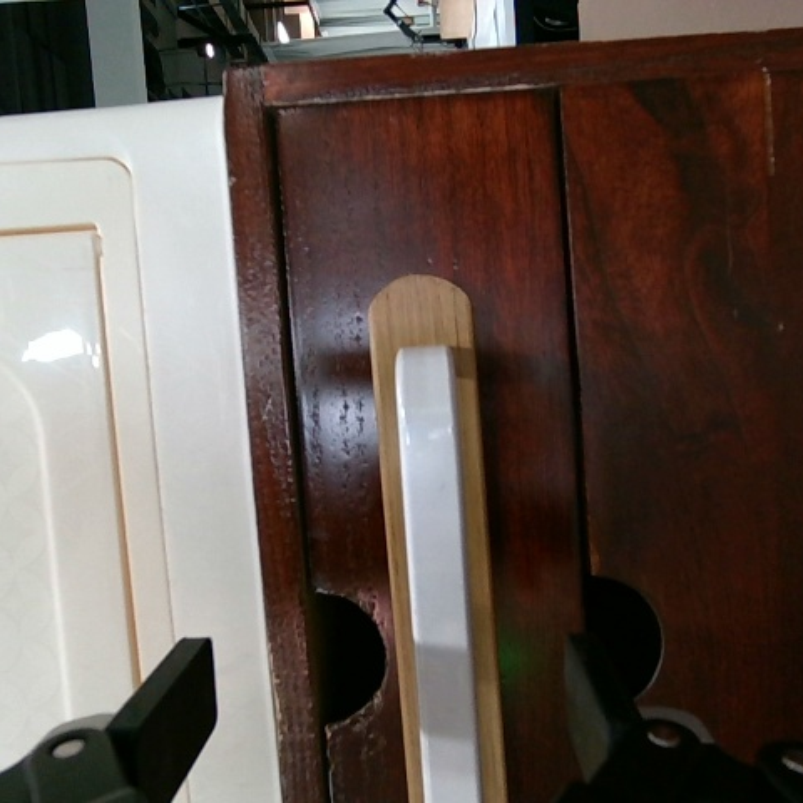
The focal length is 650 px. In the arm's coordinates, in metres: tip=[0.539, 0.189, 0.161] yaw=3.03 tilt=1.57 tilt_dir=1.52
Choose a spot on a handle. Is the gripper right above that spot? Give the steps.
Handle: pixel (439, 554)
Going straight down, the gripper lands at: (425, 616)
Error right in the image: about -0.017 m (as if seen from straight overhead; perspective puts the point's pixel right of the landing spot)
Error up in the image: about 0.001 m
Image right, in the arm's axes = (cos(yaw), sin(yaw)) = (cos(3.03), sin(3.03)) = (-0.994, 0.111)
Image up, in the arm's axes = (-sin(yaw), cos(yaw)) = (-0.111, -0.994)
Move = error right * image right + error up * image up = -0.017 * (-0.994, 0.111) + 0.001 * (-0.111, -0.994) = (0.017, -0.003) m
New position = tip + move = (0.539, 0.189) + (0.017, -0.003) = (0.556, 0.186) m
Length of the move = sqrt(0.017^2 + (-0.003)^2) = 0.017 m
Lined up (within 0.02 m)? 0.017 < 0.02, so yes
